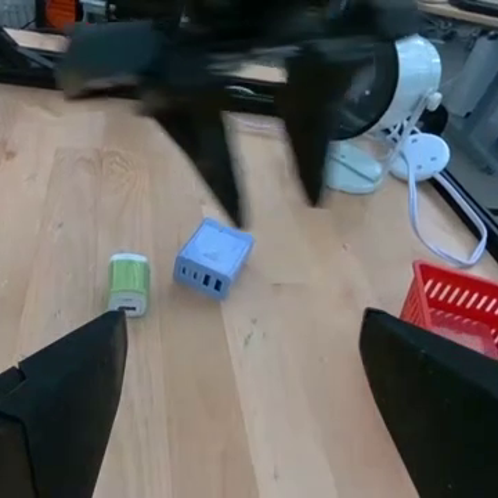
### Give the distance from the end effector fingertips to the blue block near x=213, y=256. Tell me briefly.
The blue block near x=213, y=256 lies roughly 8.7 inches from the fingertips.

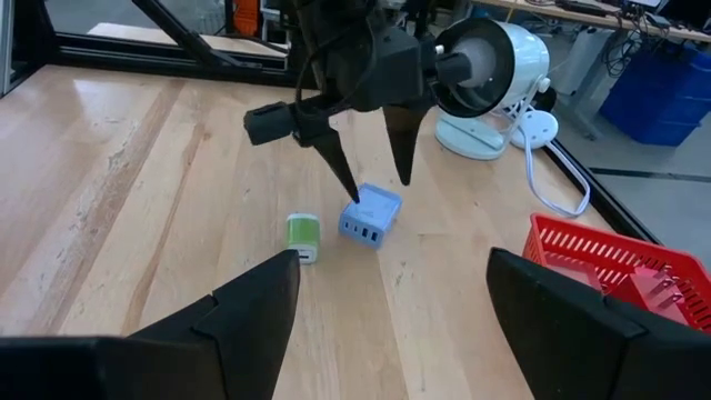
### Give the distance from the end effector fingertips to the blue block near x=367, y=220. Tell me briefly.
The blue block near x=367, y=220 lies roughly 8.5 inches from the fingertips.

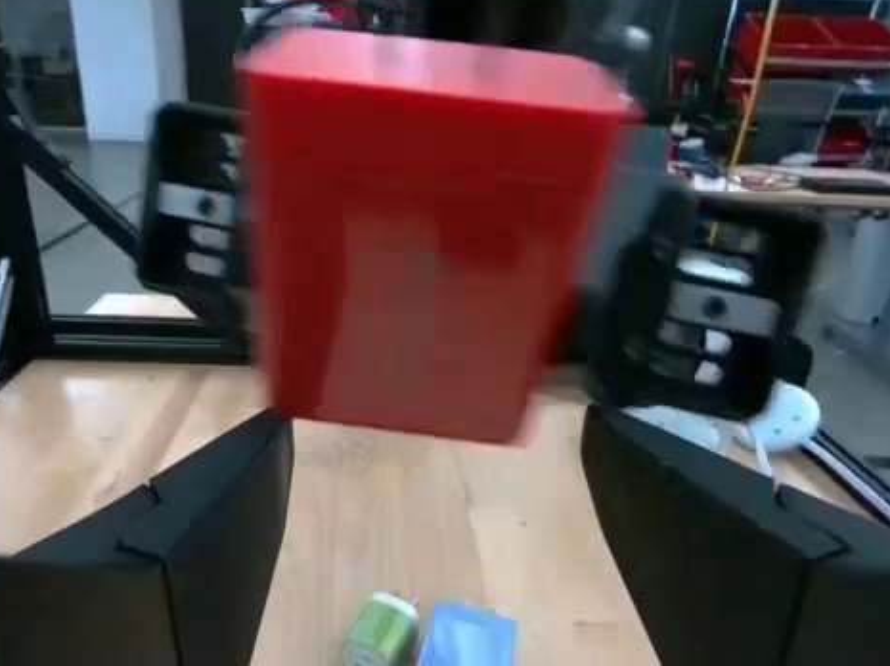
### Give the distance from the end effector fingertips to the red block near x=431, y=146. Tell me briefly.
The red block near x=431, y=146 lies roughly 2.1 inches from the fingertips.

